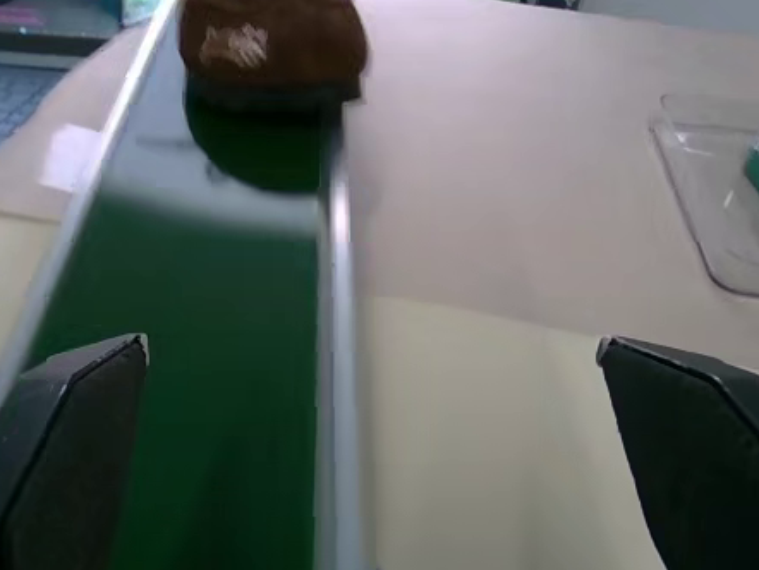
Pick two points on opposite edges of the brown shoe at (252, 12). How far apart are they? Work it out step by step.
True size ≈ 7.9 cm
Endpoints: (182, 12), (356, 12)
Apparent size = 356 − 182 = 174 px
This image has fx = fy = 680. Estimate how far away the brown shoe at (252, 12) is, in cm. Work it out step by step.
Depth = focal length × true size / apparent size = 680 × 7.9 / 174 = 30.9 cm
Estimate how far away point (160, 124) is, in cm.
29.2
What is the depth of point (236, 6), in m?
0.298
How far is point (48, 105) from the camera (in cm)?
42.2
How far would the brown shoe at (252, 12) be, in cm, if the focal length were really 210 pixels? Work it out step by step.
Depth = focal length × true size / apparent size = 210 × 7.9 / 174 = 9.5 cm
